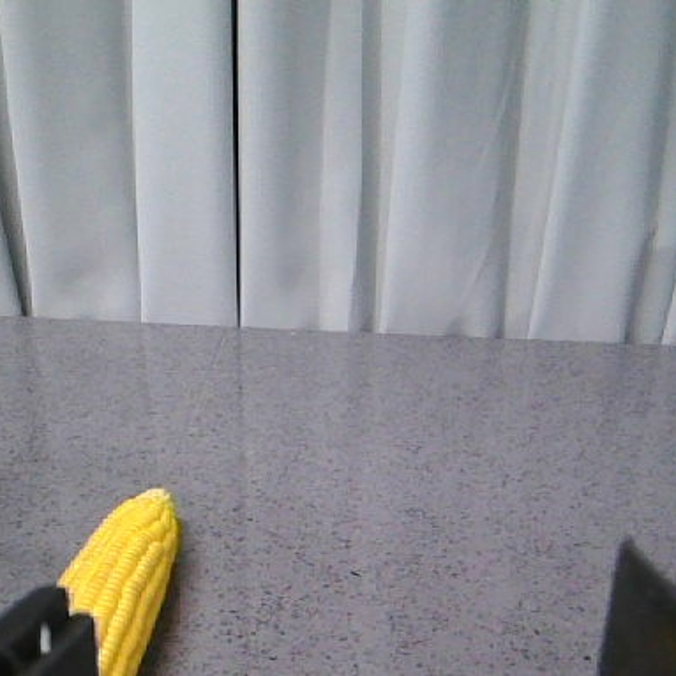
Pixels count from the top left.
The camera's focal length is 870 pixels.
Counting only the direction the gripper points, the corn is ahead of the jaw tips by 0.245 m.
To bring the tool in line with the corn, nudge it left.
